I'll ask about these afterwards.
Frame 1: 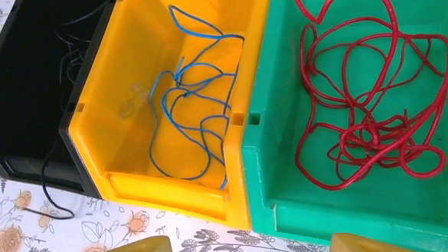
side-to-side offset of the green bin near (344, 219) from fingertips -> 5.1 cm right.
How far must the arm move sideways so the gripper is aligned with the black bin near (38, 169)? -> 17.7 cm left.
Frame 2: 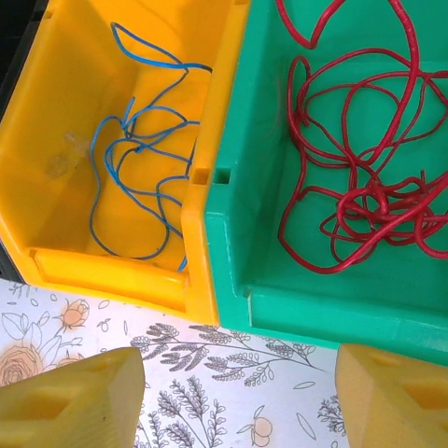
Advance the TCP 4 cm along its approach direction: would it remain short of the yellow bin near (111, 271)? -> Yes.
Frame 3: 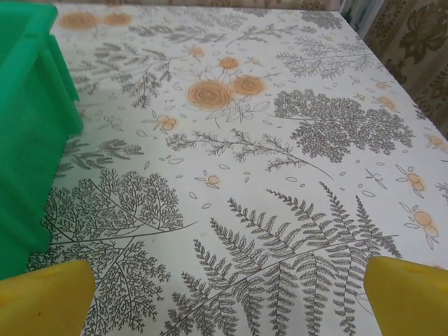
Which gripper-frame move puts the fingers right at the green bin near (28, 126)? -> 10.8 cm left; 3.0 cm up; 7.4 cm forward.
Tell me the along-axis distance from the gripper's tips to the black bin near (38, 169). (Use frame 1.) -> Roughly 14.7 cm.
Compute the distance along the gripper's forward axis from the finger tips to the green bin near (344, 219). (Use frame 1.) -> Roughly 5.5 cm.
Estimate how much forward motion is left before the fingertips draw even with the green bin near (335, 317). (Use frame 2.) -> Roughly 4.9 cm.
